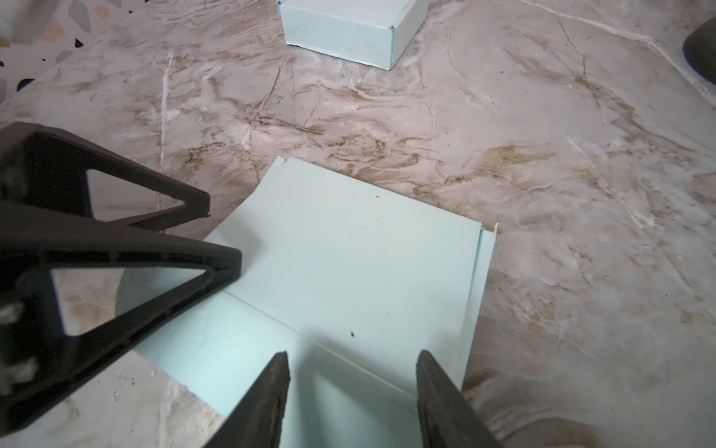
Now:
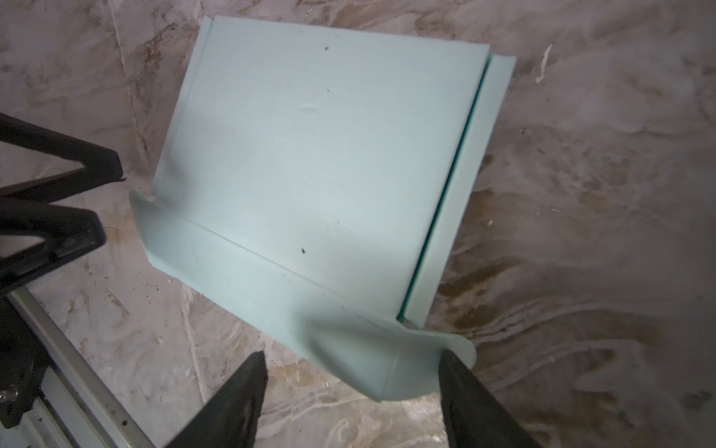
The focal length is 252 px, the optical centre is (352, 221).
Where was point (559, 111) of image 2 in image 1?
[508, 264]
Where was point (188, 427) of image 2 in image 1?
on the gripper
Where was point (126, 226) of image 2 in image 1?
[111, 306]
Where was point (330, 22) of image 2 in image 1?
[353, 174]
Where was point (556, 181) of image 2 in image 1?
[512, 312]
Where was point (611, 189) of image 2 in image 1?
[546, 321]
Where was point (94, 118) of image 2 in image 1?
[112, 195]
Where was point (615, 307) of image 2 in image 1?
[565, 416]
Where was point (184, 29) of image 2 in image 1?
[230, 149]
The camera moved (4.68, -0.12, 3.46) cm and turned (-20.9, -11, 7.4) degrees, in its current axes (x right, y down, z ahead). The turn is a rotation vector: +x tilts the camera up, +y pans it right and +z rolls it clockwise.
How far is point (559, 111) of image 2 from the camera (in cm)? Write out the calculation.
In image 1: (508, 264)
Lens distortion: small, but non-square pixels can throw off triangulation
Depth by eye ≈ 11.9 cm
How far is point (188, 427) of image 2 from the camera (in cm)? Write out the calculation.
In image 1: it moves with the camera, so can't triangulate
Depth by eye ≈ 6.2 cm
